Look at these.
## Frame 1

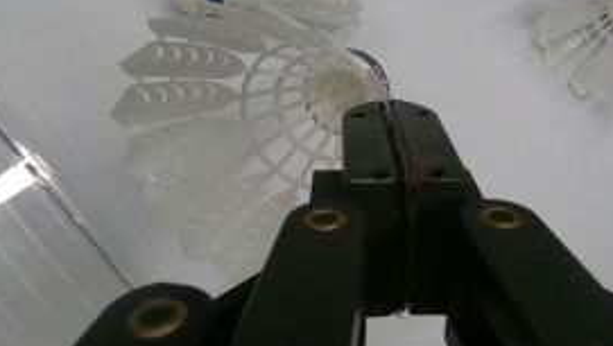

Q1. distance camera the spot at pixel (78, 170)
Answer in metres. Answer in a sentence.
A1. The z-distance from the camera to the spot at pixel (78, 170) is 0.199 m.

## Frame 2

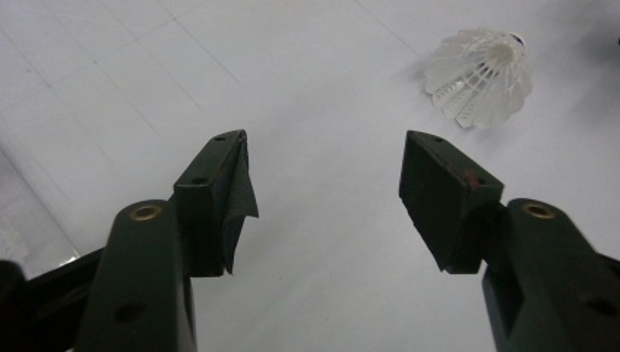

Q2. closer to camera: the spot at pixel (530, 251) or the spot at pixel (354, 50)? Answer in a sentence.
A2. In the depth comparison of the spot at pixel (530, 251) and the spot at pixel (354, 50), the closer one is the spot at pixel (530, 251).

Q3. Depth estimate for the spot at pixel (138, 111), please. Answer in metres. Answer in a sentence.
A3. The image puts the spot at pixel (138, 111) at a depth of 0.195 m.

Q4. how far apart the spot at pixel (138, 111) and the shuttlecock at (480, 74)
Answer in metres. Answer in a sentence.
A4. In the real scene, the spot at pixel (138, 111) and the shuttlecock at (480, 74) are separated by 0.240 m, point to point.

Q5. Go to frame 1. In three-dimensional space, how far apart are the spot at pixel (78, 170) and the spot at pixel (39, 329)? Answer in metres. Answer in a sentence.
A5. The estimated distance from the spot at pixel (39, 329) to the spot at pixel (78, 170) is 0.059 m.

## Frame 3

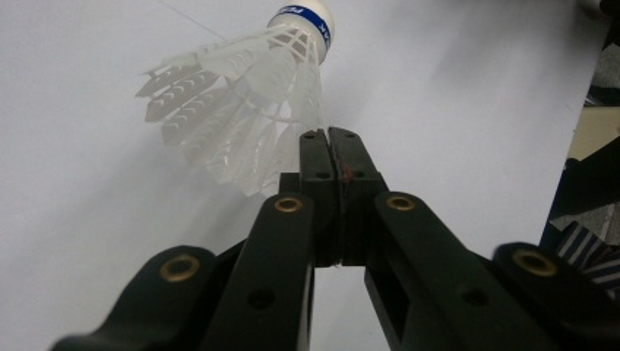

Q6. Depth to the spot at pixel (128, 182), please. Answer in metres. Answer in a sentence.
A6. The depth at the spot at pixel (128, 182) is 0.157 m.

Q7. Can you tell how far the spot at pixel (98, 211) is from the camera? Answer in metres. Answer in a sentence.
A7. The estimated depth of the spot at pixel (98, 211) from the camera is 0.152 m.

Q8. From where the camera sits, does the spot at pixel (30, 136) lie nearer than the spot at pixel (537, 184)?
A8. Yes.

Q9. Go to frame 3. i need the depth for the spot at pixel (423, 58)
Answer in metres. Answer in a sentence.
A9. From the look of it, the spot at pixel (423, 58) is 0.204 m from the camera.

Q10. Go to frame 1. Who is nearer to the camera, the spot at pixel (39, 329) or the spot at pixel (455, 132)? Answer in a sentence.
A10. Between the spot at pixel (39, 329) and the spot at pixel (455, 132), the one that comes first in depth is the spot at pixel (39, 329).

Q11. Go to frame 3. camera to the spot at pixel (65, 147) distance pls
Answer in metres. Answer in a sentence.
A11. Looking through the camera, the spot at pixel (65, 147) is about 0.157 m away.

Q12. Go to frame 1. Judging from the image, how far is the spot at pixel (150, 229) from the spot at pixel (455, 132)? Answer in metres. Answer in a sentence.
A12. The spot at pixel (455, 132) lies at a distance from the spot at pixel (150, 229) of about 0.145 m.

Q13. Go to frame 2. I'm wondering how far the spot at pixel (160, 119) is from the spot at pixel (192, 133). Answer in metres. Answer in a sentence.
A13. The estimated distance from the spot at pixel (160, 119) to the spot at pixel (192, 133) is 0.022 m.

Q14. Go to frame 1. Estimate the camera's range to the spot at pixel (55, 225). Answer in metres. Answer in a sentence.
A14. In camera coordinates, the spot at pixel (55, 225) has a depth of 0.192 m.

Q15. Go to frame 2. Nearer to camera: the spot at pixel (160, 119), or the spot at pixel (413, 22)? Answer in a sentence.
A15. Weighing the spot at pixel (160, 119) against the spot at pixel (413, 22) for camera distance, the nearer is the spot at pixel (160, 119).

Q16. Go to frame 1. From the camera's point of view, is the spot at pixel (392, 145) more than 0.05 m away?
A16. Yes.

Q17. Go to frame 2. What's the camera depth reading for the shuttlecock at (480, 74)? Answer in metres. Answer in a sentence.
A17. Seen from the camera, the shuttlecock at (480, 74) lies at a depth of 0.234 m.

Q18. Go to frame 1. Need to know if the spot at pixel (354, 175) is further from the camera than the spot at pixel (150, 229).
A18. No.

